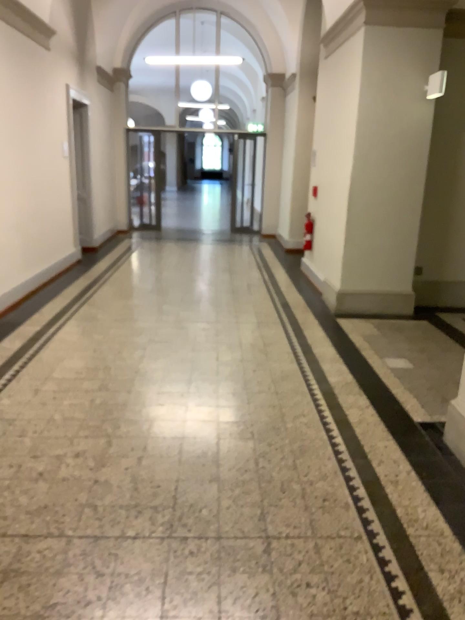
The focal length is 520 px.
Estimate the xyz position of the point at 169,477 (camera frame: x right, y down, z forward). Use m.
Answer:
(-0.31, 0.86, 2.58)

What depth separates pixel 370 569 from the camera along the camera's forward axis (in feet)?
6.63

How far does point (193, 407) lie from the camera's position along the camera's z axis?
3332mm

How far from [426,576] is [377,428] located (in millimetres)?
1156

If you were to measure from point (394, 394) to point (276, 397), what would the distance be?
32.1 inches

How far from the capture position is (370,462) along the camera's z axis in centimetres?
274

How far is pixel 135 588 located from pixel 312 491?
963mm

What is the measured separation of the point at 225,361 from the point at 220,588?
2.27 metres

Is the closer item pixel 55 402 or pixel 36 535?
pixel 36 535

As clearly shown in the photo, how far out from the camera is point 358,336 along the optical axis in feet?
15.7

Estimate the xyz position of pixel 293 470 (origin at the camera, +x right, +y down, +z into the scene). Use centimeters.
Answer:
(32, 86, 268)

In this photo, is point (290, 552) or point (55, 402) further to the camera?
point (55, 402)

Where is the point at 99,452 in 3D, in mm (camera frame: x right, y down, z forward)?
(-705, 798, 2768)

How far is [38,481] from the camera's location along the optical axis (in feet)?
8.23

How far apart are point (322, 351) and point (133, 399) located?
171 cm

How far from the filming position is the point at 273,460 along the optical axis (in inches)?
109

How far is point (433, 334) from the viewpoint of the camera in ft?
16.3

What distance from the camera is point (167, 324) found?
16.2 feet

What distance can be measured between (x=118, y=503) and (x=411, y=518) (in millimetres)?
1319

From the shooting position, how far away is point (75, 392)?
347cm
